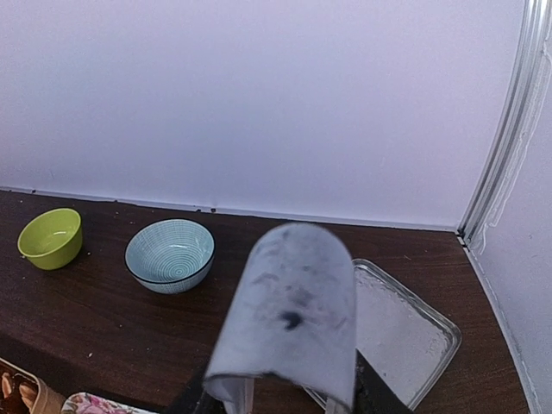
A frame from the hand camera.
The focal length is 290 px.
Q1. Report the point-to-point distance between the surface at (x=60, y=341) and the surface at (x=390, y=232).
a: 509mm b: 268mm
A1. a

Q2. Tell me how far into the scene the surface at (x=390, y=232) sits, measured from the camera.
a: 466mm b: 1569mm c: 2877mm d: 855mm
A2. a

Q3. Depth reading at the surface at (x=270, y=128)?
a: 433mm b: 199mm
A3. a

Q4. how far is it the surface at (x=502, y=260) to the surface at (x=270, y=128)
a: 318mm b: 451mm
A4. b

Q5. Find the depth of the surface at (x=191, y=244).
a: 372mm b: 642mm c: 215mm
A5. a

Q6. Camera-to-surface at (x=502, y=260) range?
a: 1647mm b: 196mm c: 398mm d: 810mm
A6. c

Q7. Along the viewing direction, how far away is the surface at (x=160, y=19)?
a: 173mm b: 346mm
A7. b

